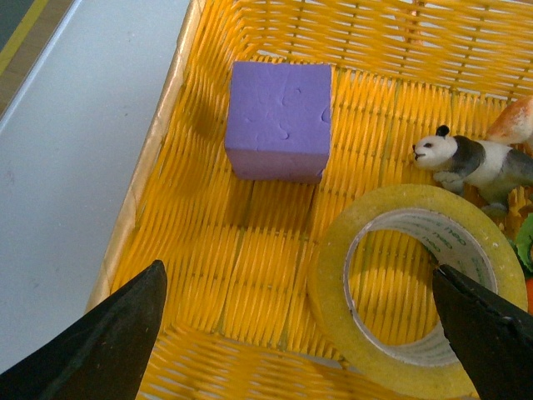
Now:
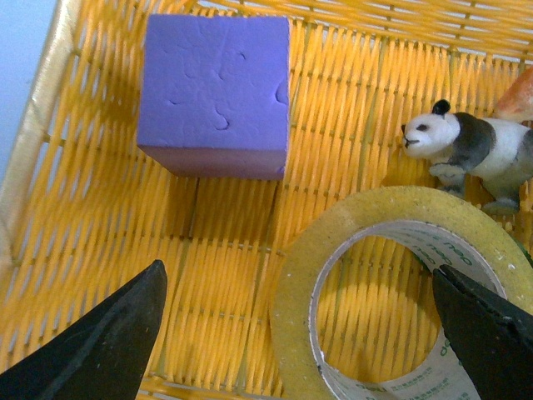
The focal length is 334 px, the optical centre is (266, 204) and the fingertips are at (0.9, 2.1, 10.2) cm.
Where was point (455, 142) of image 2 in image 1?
[453, 157]
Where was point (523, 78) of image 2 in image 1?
[506, 111]
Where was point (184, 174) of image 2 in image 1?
[245, 177]
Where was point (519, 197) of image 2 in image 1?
[508, 203]
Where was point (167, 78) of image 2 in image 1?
[246, 104]
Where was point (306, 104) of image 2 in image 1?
[337, 128]
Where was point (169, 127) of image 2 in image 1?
[247, 136]
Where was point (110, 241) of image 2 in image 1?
[187, 226]
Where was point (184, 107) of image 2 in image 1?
[258, 123]
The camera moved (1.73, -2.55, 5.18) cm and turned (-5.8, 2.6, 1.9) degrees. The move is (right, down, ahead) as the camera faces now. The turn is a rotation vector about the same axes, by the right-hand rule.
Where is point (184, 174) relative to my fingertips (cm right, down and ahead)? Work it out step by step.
Same point in image 1: (245, 177)
Lens distortion: small
Without the rotation = (245, 177) rotated by (5.8, -2.6, -1.9) degrees = (228, 143)
Disparity in x = 228 - 184 = 44 px
Pixels from centre = 228 - 266 = -38 px
Depth = (focal length · move right - pixels from centre · move ahead) / disparity = (334 · 1.73 - (-38) · 5.18) / 44 = (577.82 - (-196.84)) / 44 = 774.66 / 44 = 17.6 cm
Right of the camera = (x - centre x) · depth / focal length = (184 - 266) · 17.6 / 334 = -4.3 cm
Down from the camera = (y - centre y) · depth / focal length = (174 - 204) · 17.6 / 334 = -1.6 cm
Offset = (right, down, depth) - fingertips = (-4.3, -1.6, 17.6) - (0.9, 2.1, 10.2) = (-5.2, -3.7, 7.4) cm
Between the fingers? no
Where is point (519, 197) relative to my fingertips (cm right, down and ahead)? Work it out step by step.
Same point in image 1: (508, 203)
Lens distortion: small
Without the rotation = (508, 203) rotated by (5.8, -2.6, -1.9) degrees = (486, 162)
Disparity in y = 162 - 197 = -35 px
Pixels from centre = 162 - 204 = -42 px
Depth = (focal length · move down - pixels from centre · move ahead) / disparity = (334 · (-2.55) - (-42) · 5.18) / (-35) = (-851.7 - (-217.56)) / (-35) = -634.14 / (-35) = 18.1 cm
Right of the camera ≈ 13.9 cm
Down from the camera ≈ -0.3 cm
Offset = (right, down, depth) - fingertips = (13.9, -0.3, 18.1) - (0.9, 2.1, 10.2) = (13.0, -2.4, 7.9) cm
Between the fingers? no
